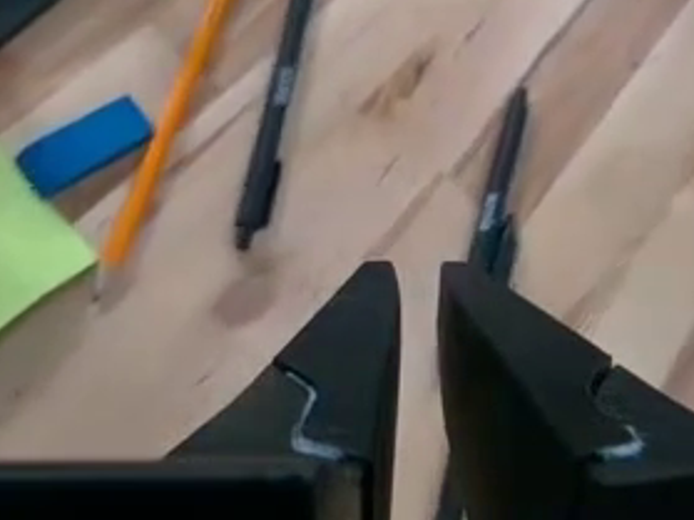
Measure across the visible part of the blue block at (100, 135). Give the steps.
Real size ≈ 4.9 cm
Edge pixels: (28, 177), (142, 112)
Size in pixels = √((142 − 28)² + (177 − 112)²) = 131 px
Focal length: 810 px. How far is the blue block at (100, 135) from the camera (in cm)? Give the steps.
Distance from the camera = focal length × real size / size in pixels = 810 × 4.9 / 131 = 30.3 cm
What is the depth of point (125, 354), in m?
0.282
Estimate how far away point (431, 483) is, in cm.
29.3
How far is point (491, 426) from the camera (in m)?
0.079
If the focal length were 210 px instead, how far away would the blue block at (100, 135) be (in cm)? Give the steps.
Distance from the camera = focal length × real size / size in pixels = 210 × 4.9 / 131 = 7.9 cm
